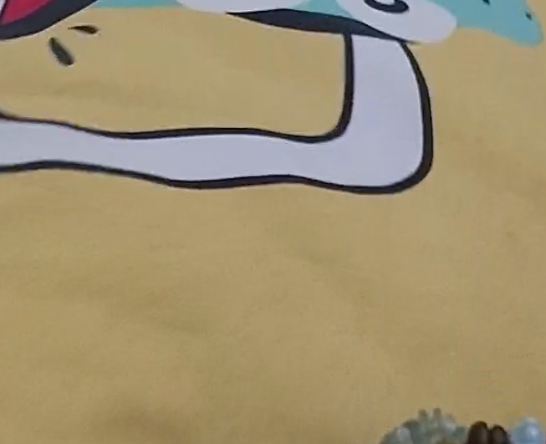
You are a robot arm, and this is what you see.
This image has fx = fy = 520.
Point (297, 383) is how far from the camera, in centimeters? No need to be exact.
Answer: 12 cm from the camera.
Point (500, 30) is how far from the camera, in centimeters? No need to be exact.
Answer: 30 cm from the camera.
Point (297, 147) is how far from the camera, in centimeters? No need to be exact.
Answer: 18 cm from the camera.
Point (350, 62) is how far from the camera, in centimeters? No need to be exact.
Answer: 23 cm from the camera.
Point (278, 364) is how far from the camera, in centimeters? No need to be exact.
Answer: 13 cm from the camera.
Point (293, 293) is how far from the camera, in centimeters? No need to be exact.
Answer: 14 cm from the camera.
